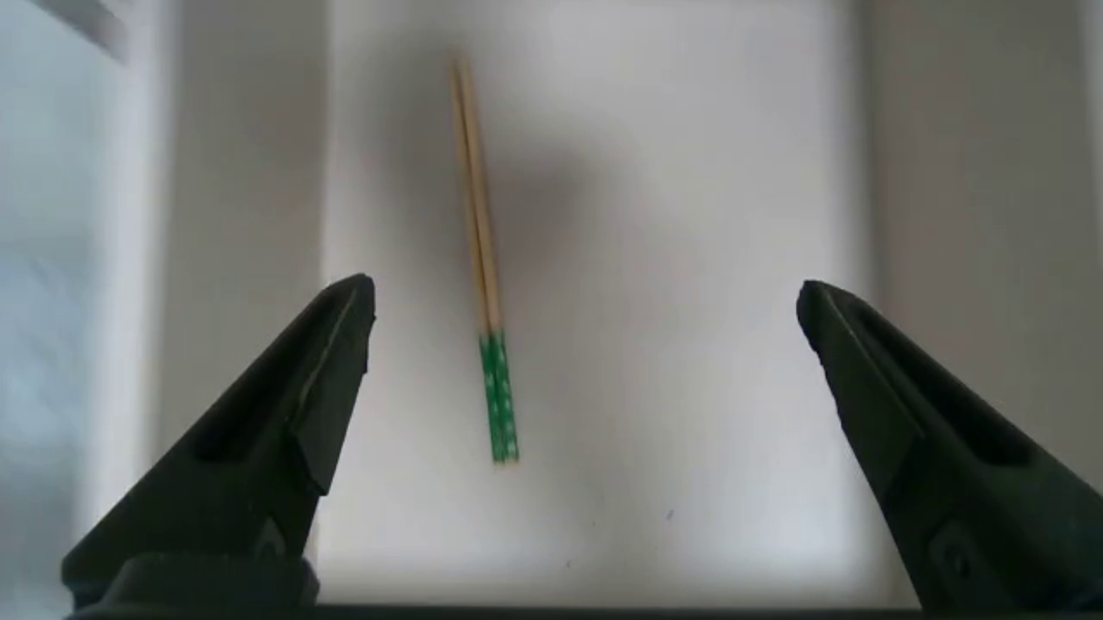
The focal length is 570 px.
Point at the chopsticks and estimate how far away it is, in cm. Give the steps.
Pixel: (483, 283)
Edge pixels: (459, 57), (506, 462)
Apparent size = sqrt((506 - 459)^2 + (462 - 57)^2) = 408 px
Actual size: about 24.4 cm
Distance = focal length * actual size / apparent size = 570 * 24.4 / 408 = 34.1 cm
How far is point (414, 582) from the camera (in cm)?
33.0
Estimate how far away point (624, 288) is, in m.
0.340
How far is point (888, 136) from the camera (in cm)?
30.0
